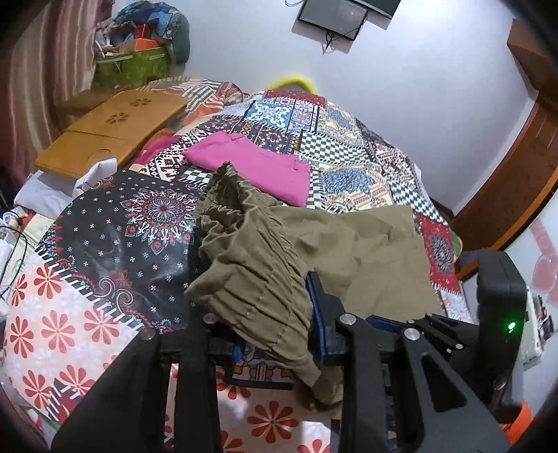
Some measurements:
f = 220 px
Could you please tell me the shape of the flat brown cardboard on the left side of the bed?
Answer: Roughly rectangular
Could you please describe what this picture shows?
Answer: A black gripper is holding up a bunched olive-green cloth over a bed with a patchwork-patterned cover, where a folded pink cloth and a flat piece of brown cardboard also lie.
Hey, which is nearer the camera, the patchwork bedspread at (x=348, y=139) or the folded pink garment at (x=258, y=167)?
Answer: The folded pink garment
